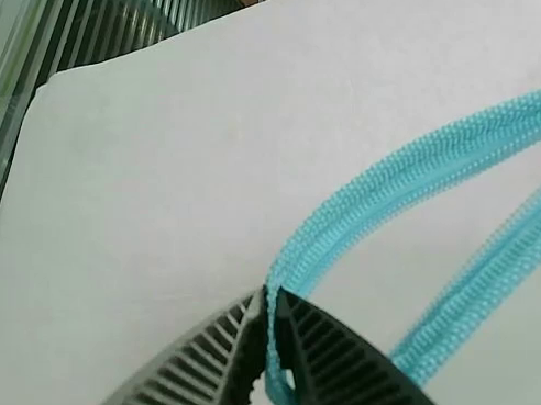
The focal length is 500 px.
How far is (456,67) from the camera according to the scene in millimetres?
295

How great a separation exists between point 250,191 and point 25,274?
0.194 m

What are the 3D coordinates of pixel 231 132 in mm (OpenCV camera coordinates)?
(-28, -50, 353)

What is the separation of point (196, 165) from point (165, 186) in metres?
0.028

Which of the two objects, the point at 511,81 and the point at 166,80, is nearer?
the point at 511,81

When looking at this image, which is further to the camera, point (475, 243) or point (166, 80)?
point (166, 80)

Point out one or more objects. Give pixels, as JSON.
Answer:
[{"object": "pouch", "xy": [442, 156]}]

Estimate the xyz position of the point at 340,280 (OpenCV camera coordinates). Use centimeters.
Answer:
(4.0, 4.5, 28.4)

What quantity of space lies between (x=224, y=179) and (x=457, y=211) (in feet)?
0.507

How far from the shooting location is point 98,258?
0.367 metres

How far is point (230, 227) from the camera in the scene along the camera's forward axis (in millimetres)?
328

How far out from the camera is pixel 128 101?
406mm

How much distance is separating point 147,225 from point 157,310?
6.2cm

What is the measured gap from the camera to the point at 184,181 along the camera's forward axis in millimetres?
356

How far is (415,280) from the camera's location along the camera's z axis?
266mm

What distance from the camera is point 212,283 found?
0.320 metres

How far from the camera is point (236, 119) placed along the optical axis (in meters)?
0.355
